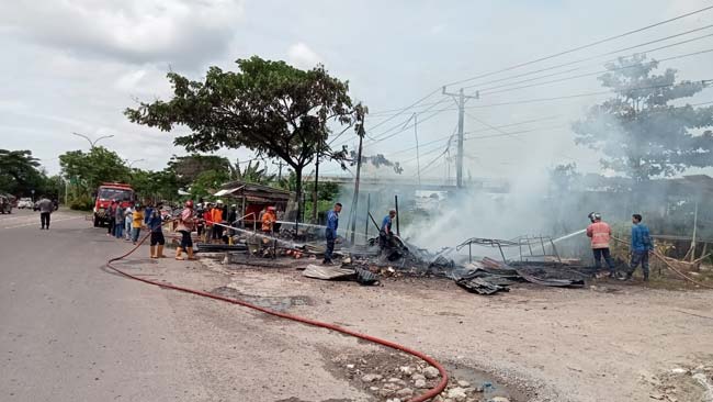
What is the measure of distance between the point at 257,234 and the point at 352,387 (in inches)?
419

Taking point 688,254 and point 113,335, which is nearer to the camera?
point 113,335

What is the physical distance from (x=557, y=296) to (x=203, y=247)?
31.4ft

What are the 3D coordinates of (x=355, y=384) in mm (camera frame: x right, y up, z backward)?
(-5, -1606, -4566)

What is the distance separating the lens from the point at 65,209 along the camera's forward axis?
5653 cm

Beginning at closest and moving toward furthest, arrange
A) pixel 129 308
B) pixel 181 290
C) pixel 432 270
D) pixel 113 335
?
pixel 113 335
pixel 129 308
pixel 181 290
pixel 432 270

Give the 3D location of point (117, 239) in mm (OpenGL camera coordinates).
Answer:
(-8607, -1405, -18844)

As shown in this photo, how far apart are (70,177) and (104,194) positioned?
3370 centimetres

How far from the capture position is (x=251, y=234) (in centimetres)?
1502

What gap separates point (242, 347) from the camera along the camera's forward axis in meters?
5.52

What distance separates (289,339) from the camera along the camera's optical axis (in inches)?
233

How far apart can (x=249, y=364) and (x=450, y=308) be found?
4.17 meters

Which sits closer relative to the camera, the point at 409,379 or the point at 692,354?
the point at 409,379

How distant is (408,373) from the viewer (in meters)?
4.84

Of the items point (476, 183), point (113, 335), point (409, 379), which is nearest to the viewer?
point (409, 379)

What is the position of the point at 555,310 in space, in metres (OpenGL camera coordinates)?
(3.17, -1.74, -8.32)

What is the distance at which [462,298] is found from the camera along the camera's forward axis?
9.28m

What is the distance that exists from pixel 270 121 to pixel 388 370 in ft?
59.6

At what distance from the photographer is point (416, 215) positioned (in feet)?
71.9

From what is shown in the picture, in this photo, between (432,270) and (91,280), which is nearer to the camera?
(91,280)

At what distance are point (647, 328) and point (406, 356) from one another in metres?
3.85

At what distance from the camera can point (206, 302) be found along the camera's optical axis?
7.86 m

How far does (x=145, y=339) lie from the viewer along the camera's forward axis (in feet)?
18.2
